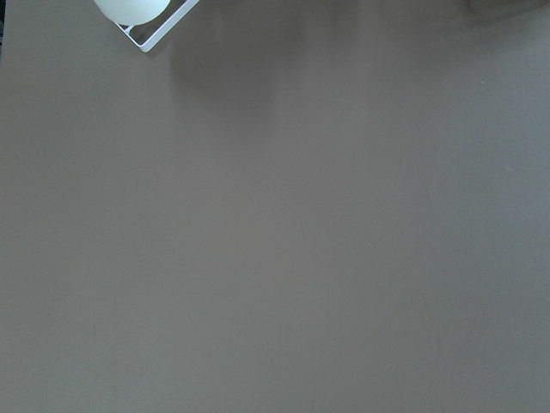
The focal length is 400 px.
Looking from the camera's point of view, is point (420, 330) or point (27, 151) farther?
point (27, 151)

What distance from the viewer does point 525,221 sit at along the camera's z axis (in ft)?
1.30

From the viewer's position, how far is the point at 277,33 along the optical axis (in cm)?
42.3

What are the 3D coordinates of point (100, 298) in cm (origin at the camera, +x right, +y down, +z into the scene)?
(-18.8, 9.6, 42.8)

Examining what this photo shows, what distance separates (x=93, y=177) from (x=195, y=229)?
0.13 metres

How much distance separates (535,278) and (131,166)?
0.43m

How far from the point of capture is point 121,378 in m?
0.42

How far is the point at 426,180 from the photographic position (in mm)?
405

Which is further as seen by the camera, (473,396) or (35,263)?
(35,263)

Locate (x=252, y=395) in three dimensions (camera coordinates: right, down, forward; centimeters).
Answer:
(-2.4, 19.2, 41.1)

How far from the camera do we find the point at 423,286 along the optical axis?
0.40 metres

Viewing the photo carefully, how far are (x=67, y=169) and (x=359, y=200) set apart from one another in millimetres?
316

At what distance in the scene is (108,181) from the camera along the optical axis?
1.417 ft

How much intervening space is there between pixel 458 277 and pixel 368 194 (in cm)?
12.1

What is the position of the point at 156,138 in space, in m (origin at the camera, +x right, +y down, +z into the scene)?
(-0.127, -0.075, 0.429)

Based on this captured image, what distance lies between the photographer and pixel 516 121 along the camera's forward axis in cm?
40.0

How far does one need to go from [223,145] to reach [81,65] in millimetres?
183

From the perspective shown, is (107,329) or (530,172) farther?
(107,329)

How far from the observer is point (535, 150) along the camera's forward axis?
0.40m

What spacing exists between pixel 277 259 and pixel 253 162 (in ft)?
0.34

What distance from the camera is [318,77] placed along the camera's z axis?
0.42m
